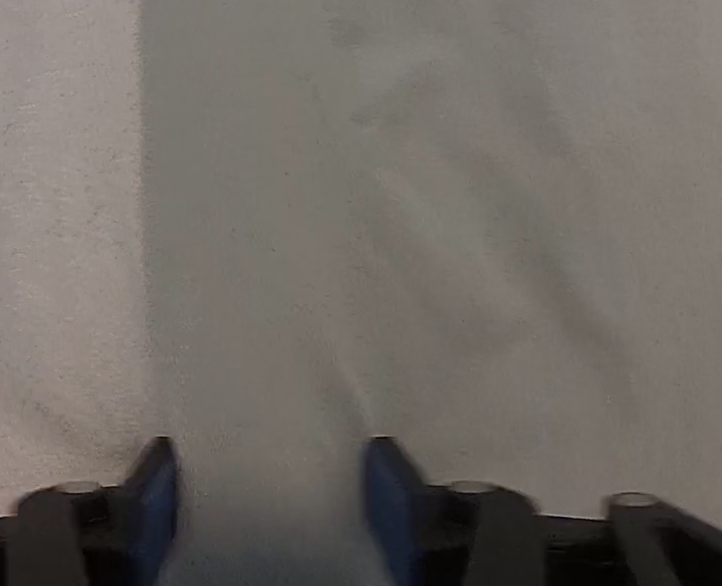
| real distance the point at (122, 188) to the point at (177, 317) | 1.3 in |
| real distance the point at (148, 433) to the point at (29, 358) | 1.3 in |
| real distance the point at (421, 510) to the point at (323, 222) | 3.3 in |
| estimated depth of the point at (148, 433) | 6.2 in |
